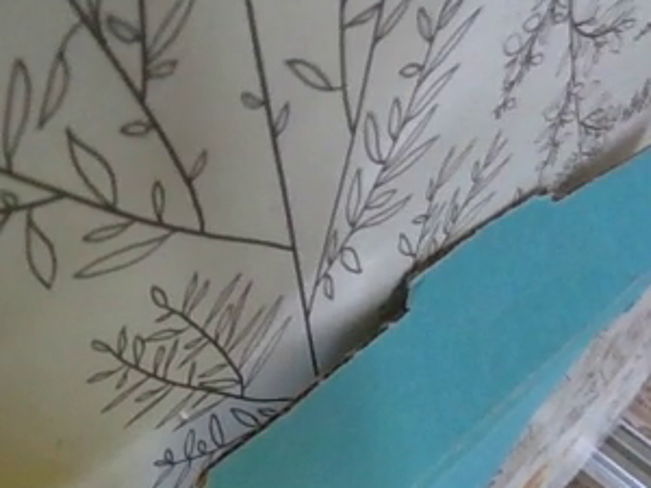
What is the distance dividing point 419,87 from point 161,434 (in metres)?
0.047

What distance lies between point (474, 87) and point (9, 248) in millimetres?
61

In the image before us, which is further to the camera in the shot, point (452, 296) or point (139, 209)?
point (452, 296)

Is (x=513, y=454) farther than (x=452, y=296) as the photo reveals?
Yes

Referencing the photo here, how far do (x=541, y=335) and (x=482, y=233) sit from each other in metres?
0.025

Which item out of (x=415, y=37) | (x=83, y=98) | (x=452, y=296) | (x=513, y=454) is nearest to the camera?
(x=83, y=98)

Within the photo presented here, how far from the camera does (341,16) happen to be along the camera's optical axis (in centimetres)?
7.2

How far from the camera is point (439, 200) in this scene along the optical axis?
0.368 feet

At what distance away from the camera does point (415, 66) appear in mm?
86

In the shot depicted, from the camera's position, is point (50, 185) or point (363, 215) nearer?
point (50, 185)

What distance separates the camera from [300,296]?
0.098 m

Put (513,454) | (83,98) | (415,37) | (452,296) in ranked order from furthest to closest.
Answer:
(513,454) > (452,296) > (415,37) > (83,98)

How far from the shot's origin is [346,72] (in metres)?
0.077

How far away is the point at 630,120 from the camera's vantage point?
0.526 feet

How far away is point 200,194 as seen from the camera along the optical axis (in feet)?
0.233

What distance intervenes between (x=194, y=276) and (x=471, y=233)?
0.206 ft

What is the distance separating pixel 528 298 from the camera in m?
0.140

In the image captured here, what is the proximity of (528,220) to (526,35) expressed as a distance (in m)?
0.043

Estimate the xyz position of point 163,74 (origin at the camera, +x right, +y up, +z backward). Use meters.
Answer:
(-0.011, 0.012, -0.060)

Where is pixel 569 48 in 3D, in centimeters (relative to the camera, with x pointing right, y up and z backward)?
(3.3, 2.6, -11.6)

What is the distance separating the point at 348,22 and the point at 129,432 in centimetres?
4.6

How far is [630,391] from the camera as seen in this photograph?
1.820 ft

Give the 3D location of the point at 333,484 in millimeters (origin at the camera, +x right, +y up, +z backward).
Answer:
(1, -32, -112)
